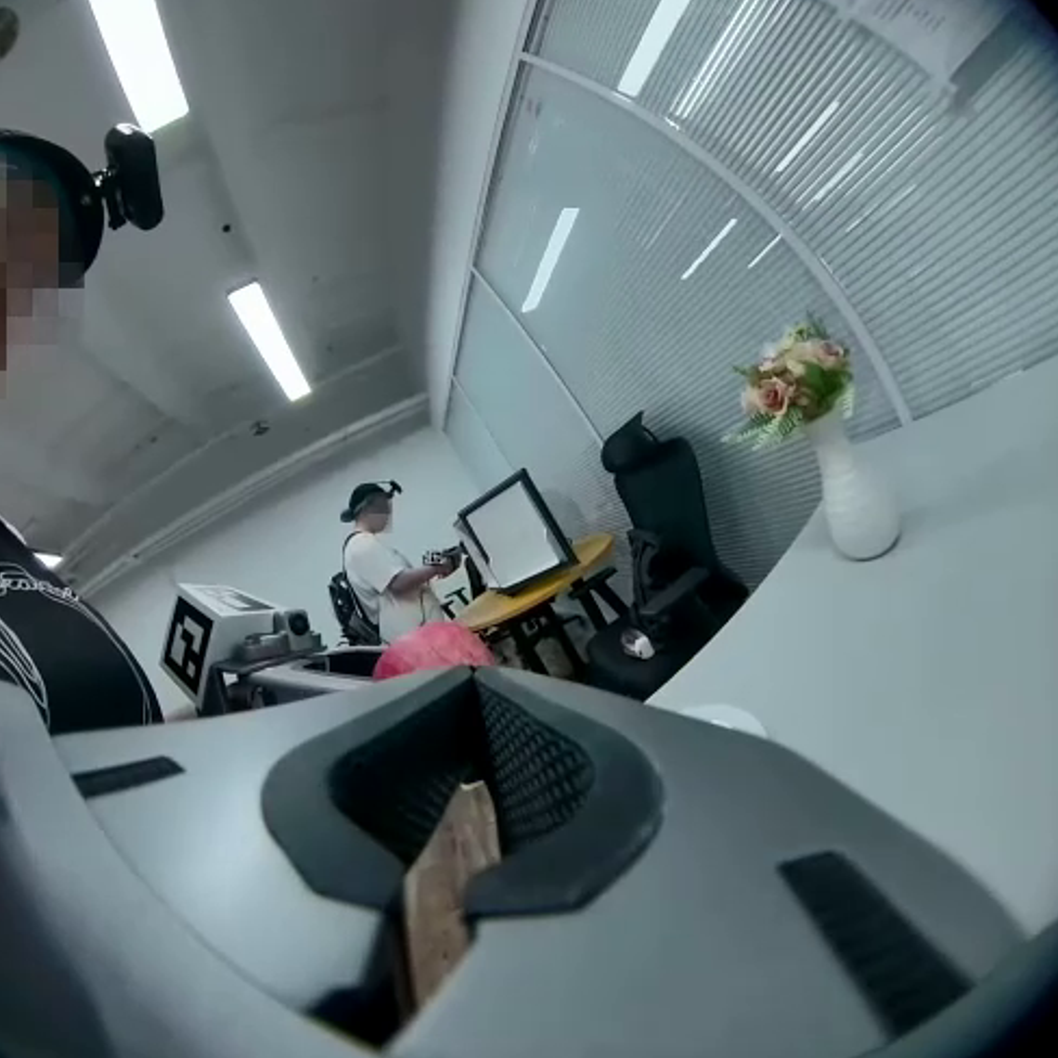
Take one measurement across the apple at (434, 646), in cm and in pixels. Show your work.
Actual size ≈ 5.4 cm
Edge pixels: (381, 653), (480, 640)
Apparent size = √((480 - 381)² + (653 - 640)²) = 100 px
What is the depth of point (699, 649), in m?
0.828
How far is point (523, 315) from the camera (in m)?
1.566
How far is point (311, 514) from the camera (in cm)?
365.5
